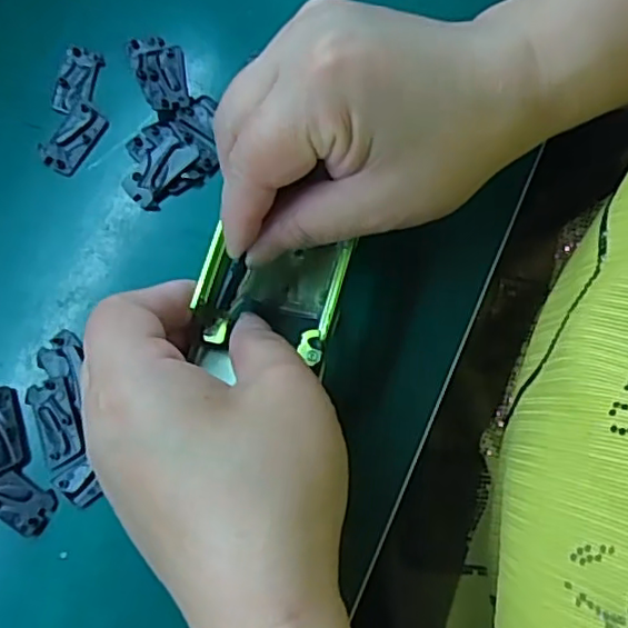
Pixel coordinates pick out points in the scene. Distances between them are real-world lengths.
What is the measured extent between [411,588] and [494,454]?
0.09m

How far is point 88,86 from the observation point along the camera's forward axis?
1.056 feet

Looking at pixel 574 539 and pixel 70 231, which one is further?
pixel 70 231

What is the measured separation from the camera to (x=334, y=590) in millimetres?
200

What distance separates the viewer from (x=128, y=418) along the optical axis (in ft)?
0.68

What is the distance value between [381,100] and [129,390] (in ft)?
0.39

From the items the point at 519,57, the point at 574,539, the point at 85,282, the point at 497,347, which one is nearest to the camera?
the point at 574,539

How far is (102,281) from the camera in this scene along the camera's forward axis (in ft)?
0.99

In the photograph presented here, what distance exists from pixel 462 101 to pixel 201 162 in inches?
5.17

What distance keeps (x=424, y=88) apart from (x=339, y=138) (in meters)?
0.03

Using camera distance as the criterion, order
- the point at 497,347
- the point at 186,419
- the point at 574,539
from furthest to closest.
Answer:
the point at 497,347 → the point at 186,419 → the point at 574,539

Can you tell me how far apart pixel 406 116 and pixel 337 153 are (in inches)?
0.97

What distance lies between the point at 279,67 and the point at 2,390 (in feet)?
0.56

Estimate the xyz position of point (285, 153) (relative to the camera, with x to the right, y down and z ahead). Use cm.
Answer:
(-0.9, -5.2, 22.5)

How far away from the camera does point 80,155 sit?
0.31 m

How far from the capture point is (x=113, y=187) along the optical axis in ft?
1.02

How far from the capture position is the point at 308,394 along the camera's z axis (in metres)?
0.22

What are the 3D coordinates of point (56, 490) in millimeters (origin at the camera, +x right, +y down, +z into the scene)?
(-103, 70, 279)

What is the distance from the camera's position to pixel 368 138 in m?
0.22

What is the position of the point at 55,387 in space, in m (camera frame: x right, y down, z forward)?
(-0.106, 0.030, 0.286)

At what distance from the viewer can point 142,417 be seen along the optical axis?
0.21m

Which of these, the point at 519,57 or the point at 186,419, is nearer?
the point at 186,419
